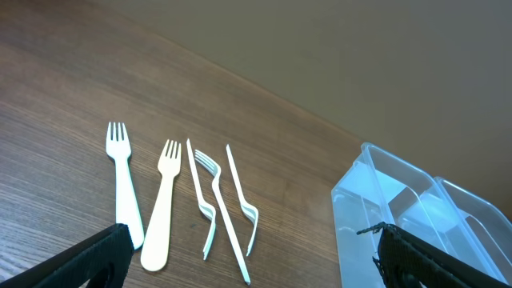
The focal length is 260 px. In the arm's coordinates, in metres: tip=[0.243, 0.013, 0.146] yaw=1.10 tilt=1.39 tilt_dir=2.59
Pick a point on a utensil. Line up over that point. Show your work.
Utensil: at (155, 249)
Spot straight below the gripper: below the image
Gap right in the image: about -0.026 m
Gap up in the image: about 0.072 m
Image right, in the arm's axes = (cos(yaw), sin(yaw)) = (cos(1.10), sin(1.10)) = (0.454, 0.891)
Image up, in the arm's axes = (-sin(yaw), cos(yaw)) = (-0.891, 0.454)
Move = gap right * image right + gap up * image up = -0.026 * (0.454, 0.891) + 0.072 * (-0.891, 0.454) = (-0.076, 0.010) m
New position = tip + move = (0.243, 0.013) + (-0.076, 0.010) = (0.167, 0.023) m
Distance to move = sqrt((-0.076)^2 + 0.010^2) = 0.077 m
Lined up to begin with (within 0.02 m)? 0.077 >= 0.02, so no
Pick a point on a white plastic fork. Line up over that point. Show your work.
White plastic fork: at (206, 208)
Spot straight below the gripper: below the image
Gap right in the image: about 0.013 m
Gap up in the image: about 0.131 m
Image right, in the arm's axes = (cos(yaw), sin(yaw)) = (cos(1.10), sin(1.10)) = (0.454, 0.891)
Image up, in the arm's axes = (-sin(yaw), cos(yaw)) = (-0.891, 0.454)
Move = gap right * image right + gap up * image up = 0.013 * (0.454, 0.891) + 0.131 * (-0.891, 0.454) = (-0.111, 0.071) m
New position = tip + move = (0.243, 0.013) + (-0.111, 0.071) = (0.132, 0.084) m
Distance to move = sqrt((-0.111)^2 + 0.071^2) = 0.132 m
Lined up to begin with (within 0.02 m)? 0.132 >= 0.02, so no
